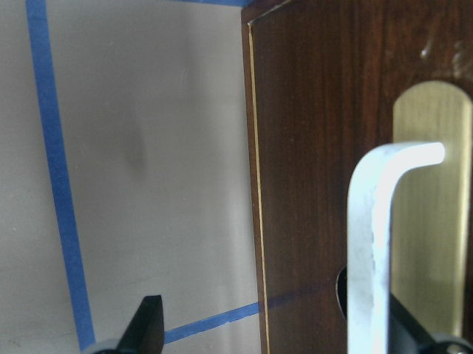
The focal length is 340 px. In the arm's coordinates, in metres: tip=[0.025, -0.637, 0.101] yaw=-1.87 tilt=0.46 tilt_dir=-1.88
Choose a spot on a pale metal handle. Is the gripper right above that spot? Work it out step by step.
Pale metal handle: at (380, 243)
Where the gripper would land: (193, 242)
Offset right in the picture ≈ 0.012 m
Offset up in the picture ≈ 0.040 m
Picture right, in the arm's axes = (cos(yaw), sin(yaw)) = (cos(-1.87), sin(-1.87)) = (-0.295, -0.956)
Picture up, in the arm's axes = (-sin(yaw), cos(yaw)) = (0.956, -0.295)
Move = offset right · picture right + offset up · picture up = 0.012 · (-0.295, -0.956) + 0.040 · (0.956, -0.295) = (0.035, -0.023) m
Goal = tip + move = (0.025, -0.637) + (0.035, -0.023) = (0.060, -0.660) m
Length of the move = √(0.035² + (-0.023)²) = 0.042 m
Lined up (within 0.02 m)? 0.042 ≥ 0.02, so no
